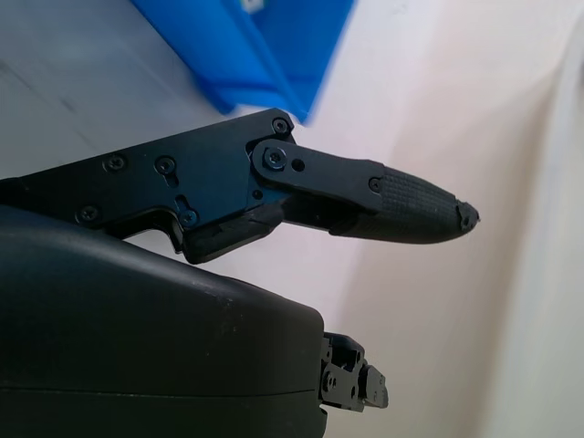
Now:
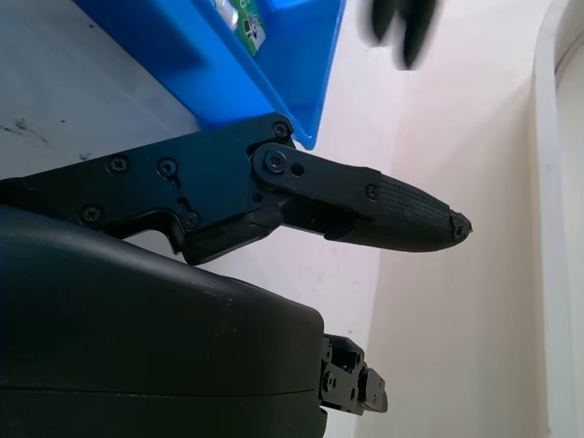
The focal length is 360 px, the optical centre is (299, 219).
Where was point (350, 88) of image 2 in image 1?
[365, 57]
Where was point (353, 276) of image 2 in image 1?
[338, 248]
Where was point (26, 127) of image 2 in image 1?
[10, 70]
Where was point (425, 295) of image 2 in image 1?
[405, 276]
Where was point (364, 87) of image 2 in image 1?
[380, 57]
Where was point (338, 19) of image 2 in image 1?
out of view
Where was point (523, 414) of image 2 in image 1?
[474, 398]
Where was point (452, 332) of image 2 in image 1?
[424, 314]
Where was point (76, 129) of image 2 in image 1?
[63, 75]
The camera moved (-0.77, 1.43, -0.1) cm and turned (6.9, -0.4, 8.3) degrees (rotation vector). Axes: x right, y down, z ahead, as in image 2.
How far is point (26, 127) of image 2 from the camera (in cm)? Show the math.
Match in image 1: (10, 70)
Lens distortion: small
With the camera's turn undone = (10, 70) rotated by (-6.9, 0.4, -8.3) degrees = (9, 160)
Parallax in y = 160 - 127 = 33 px
Pixels from centre = 160 - 219 = -59 px
Depth = (focal length × move down - pixels from centre × move ahead) / parallax = (360 × 1.43 - (-59) × (-0.1)) / 33 = (514.8 - 5.9) / 33 = 508.9 / 33 = 15.4 cm
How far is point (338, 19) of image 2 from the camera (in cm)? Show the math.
Match in image 1: out of view, so can't triangulate
Depth ≈ 28.8 cm
